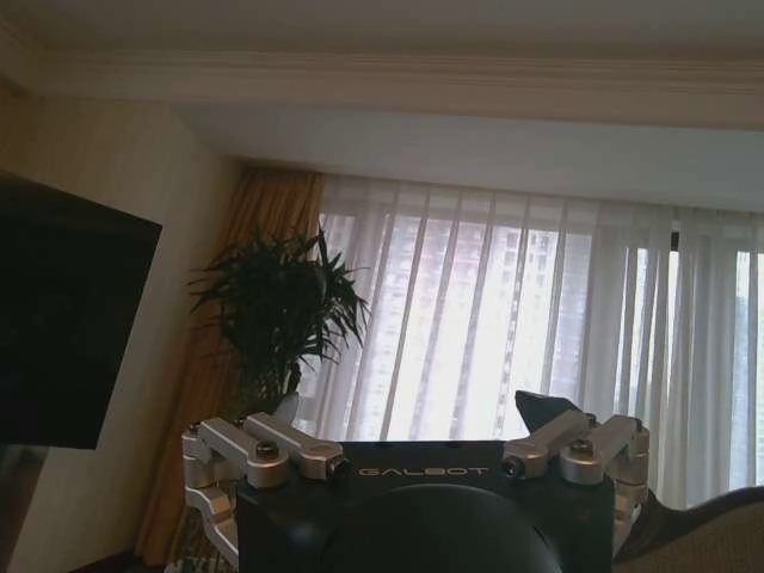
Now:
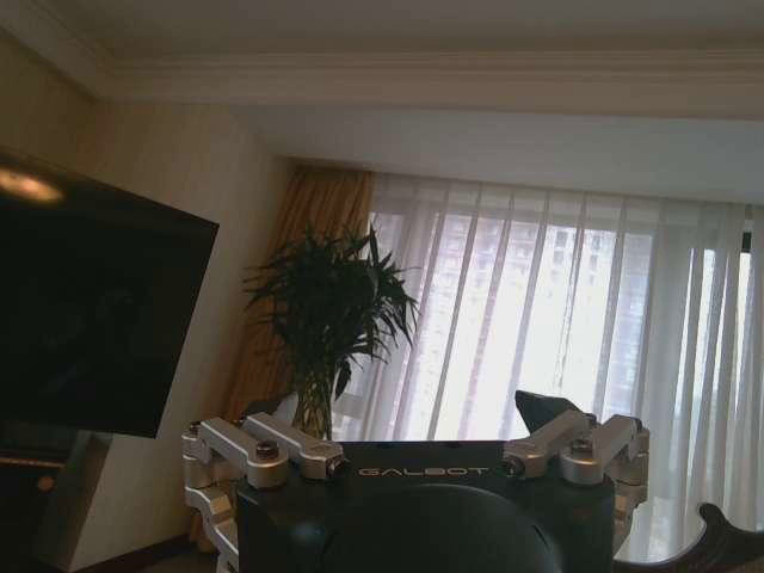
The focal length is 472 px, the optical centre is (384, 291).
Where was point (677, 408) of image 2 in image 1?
[616, 399]
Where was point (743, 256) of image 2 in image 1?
[672, 254]
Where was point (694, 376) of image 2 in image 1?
[630, 368]
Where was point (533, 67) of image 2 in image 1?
[475, 72]
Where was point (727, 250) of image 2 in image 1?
[658, 248]
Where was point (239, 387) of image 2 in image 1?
[187, 393]
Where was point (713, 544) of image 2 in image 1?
[646, 526]
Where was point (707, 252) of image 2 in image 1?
[640, 250]
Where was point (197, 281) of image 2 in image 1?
[139, 284]
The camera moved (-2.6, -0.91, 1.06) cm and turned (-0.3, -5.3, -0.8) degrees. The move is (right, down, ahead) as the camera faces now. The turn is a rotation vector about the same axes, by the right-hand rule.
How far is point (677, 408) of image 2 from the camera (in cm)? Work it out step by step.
Same point in image 1: (616, 399)
Lens distortion: small
With the camera's turn undone = (616, 399) rotated by (0.3, 5.3, 0.8) degrees = (671, 406)
Shift in x = 671 - 677 = -6 px, too small to triangulate
Depth by eye ≈ 216.0 cm
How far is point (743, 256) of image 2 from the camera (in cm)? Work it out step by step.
Same point in image 1: (672, 254)
Lens distortion: small
With the camera's turn undone = (672, 254) rotated by (0.3, 5.3, 0.8) degrees = (736, 254)
Shift in x = 736 - 743 = -7 px, too small to triangulate
Depth by eye ≈ 226.7 cm
